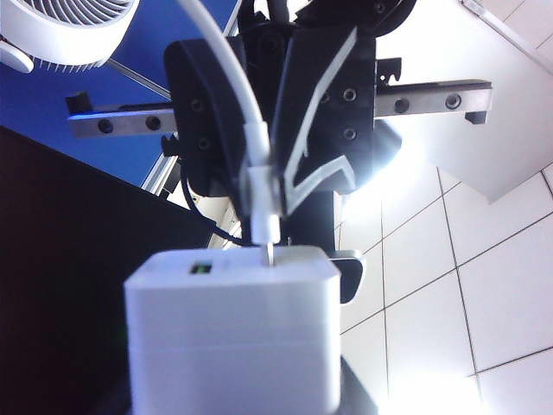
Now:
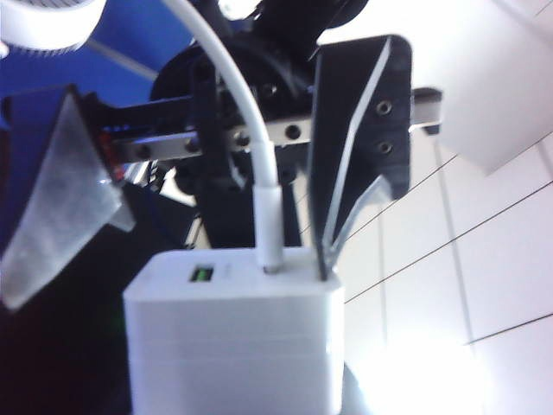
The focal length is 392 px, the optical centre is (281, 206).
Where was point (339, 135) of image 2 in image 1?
moved
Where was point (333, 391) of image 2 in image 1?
moved
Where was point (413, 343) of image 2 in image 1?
[416, 373]
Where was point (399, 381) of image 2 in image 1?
[402, 413]
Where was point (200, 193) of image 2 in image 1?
moved
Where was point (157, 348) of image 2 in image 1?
moved
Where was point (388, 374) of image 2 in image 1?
[390, 406]
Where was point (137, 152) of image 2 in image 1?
moved
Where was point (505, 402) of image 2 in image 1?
out of view
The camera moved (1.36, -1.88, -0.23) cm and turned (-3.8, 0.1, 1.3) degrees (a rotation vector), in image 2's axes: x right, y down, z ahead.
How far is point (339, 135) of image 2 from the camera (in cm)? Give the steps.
Same point in image 1: it moved, so can't triangulate
Estimated depth ≈ 11.8 cm
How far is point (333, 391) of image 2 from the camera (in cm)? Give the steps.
Same point in image 1: it moved, so can't triangulate
Estimated depth ≈ 7.9 cm
